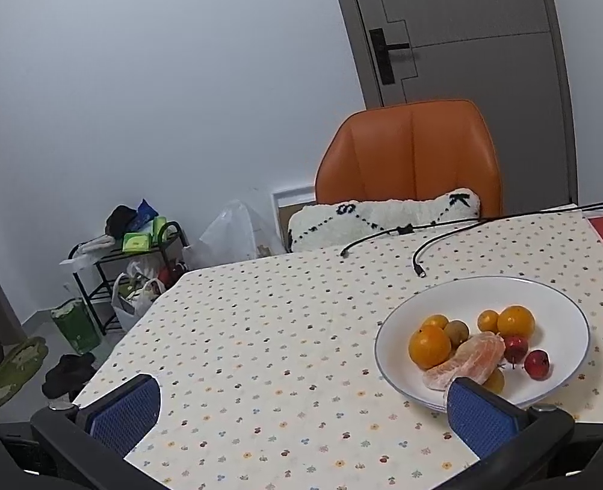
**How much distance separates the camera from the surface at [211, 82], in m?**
1.884 metres.

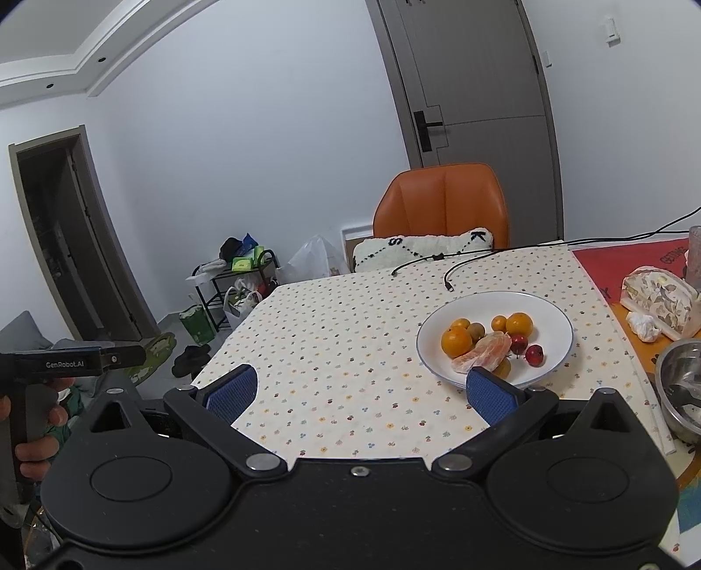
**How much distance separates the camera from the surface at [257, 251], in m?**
2.066 metres.

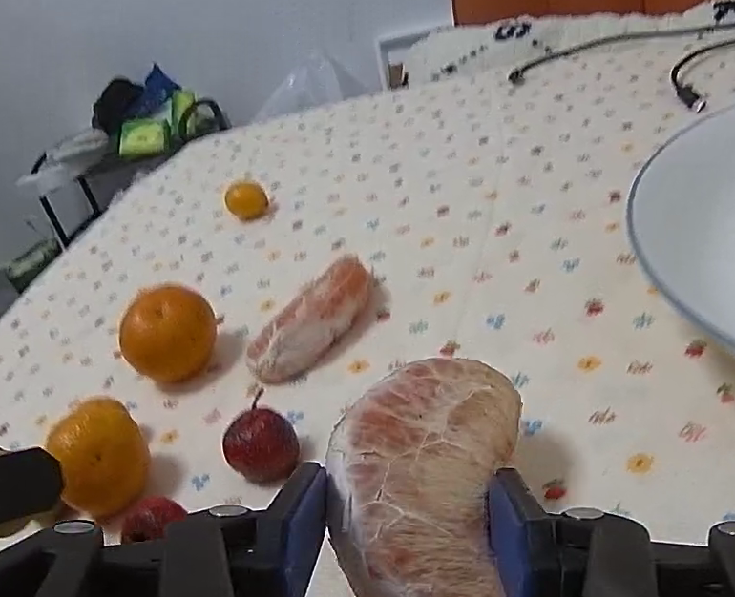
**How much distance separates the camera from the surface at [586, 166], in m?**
0.352 metres.

